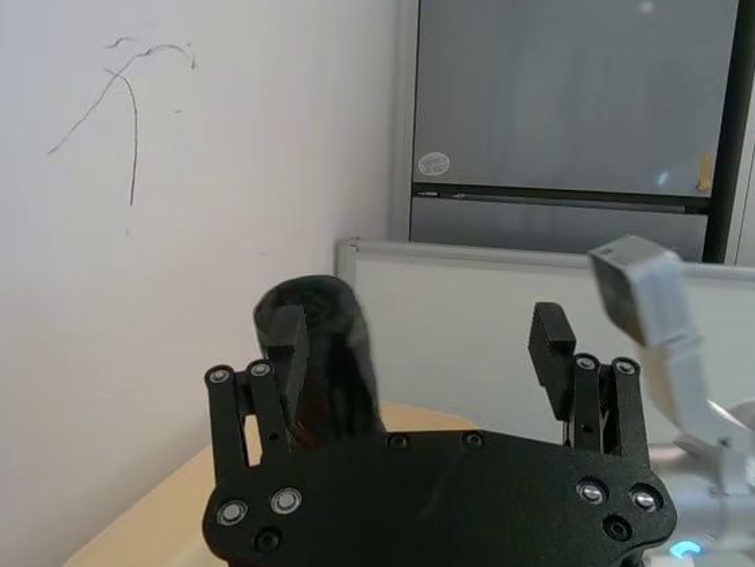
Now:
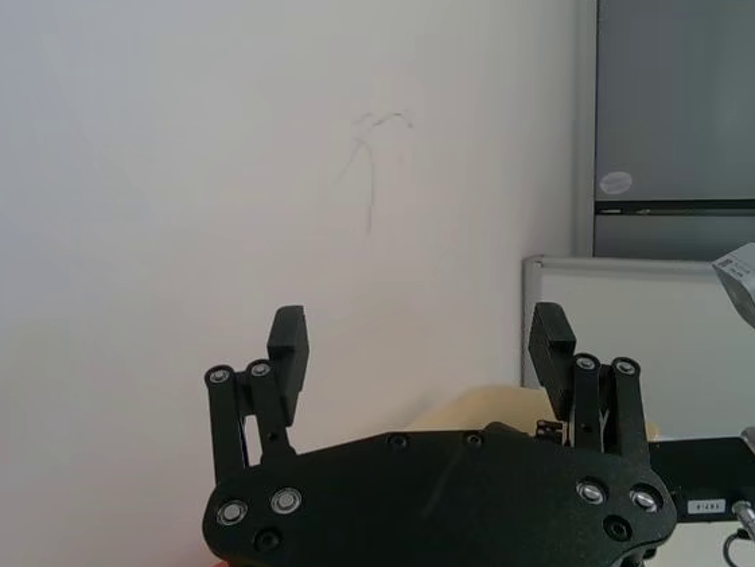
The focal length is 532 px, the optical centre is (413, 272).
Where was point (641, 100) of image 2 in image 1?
[458, 81]
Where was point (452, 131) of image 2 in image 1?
[254, 83]
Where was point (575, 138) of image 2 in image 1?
[393, 114]
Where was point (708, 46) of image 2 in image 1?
[522, 36]
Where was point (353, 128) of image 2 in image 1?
[103, 53]
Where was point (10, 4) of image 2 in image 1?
out of view
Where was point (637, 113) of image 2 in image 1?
[454, 95]
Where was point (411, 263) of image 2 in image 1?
[195, 243]
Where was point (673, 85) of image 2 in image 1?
[489, 70]
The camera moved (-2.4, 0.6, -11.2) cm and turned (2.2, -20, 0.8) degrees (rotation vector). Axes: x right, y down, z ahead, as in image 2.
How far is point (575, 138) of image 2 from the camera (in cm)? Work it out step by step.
In image 1: (393, 114)
Lens distortion: small
Without the rotation = (393, 114) rotated by (-2.2, 20, -0.8) degrees = (581, 128)
Shift in y = 128 - 138 = -10 px
Pixels from centre = 128 - 272 = -144 px
Depth = (focal length * move down - pixels from centre * move ahead) / shift = (532 * 0.6 - (-144) * (-11.2)) / (-10) = (319.2 - 1612.8) / (-10) = -1293.6 / (-10) = 129.4 cm
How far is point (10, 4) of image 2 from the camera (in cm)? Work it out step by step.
In image 1: out of view, so can't triangulate
Estimated depth ~ 31.8 cm
